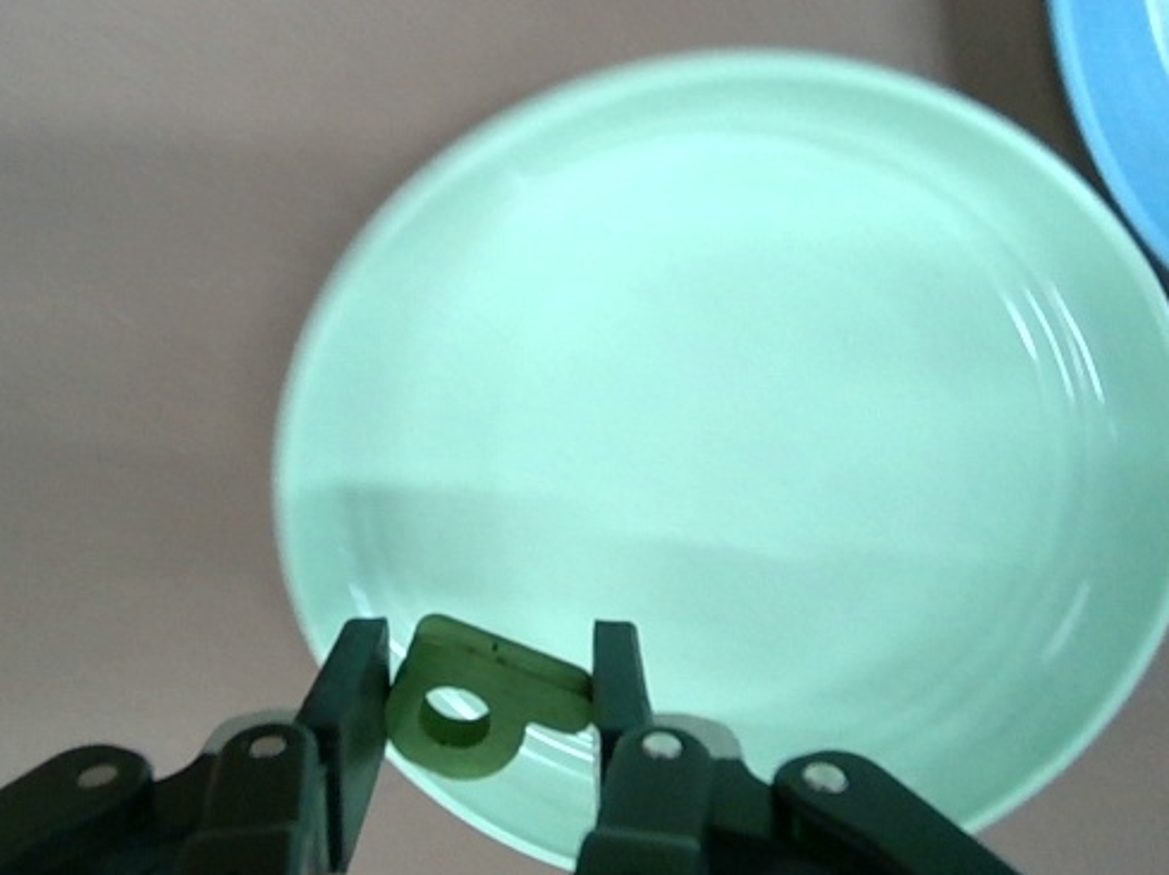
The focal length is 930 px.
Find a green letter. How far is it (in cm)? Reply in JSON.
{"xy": [479, 692], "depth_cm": 14.8}
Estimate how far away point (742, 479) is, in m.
0.222
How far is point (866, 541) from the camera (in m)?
0.224
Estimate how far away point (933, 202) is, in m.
0.196
